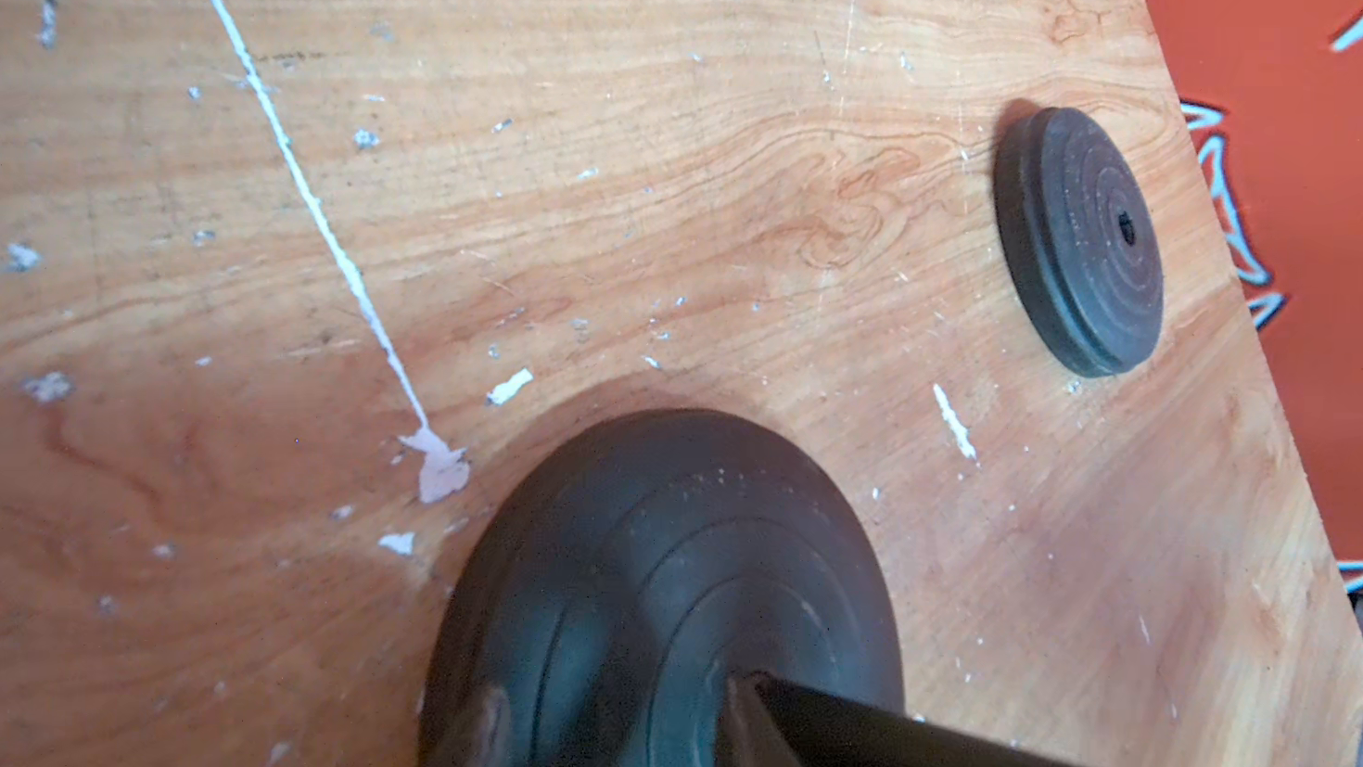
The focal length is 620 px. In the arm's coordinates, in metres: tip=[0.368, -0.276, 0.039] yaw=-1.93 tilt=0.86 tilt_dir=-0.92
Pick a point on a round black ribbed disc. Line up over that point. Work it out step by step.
Round black ribbed disc: at (1076, 230)
Going straight down, the gripper lands at: (587, 703)
Gap right in the image ≈ 0.216 m
Gap up in the image ≈ 0.125 m
Image right, in the arm's axes = (cos(yaw), sin(yaw)) = (cos(-1.93), sin(-1.93)) = (-0.352, -0.936)
Image up, in the arm's axes = (-sin(yaw), cos(yaw)) = (0.936, -0.352)
Move = gap right × image right + gap up × image up = 0.216 × (-0.352, -0.936) + 0.125 × (0.936, -0.352) = (0.041, -0.246) m
Target = tip + move = (0.368, -0.276) + (0.041, -0.246) = (0.409, -0.522) m
Distance to move = √(0.041² + (-0.246)²) = 0.249 m
Lined up to begin with (within 0.02 m)? 0.249 ≥ 0.02, so no
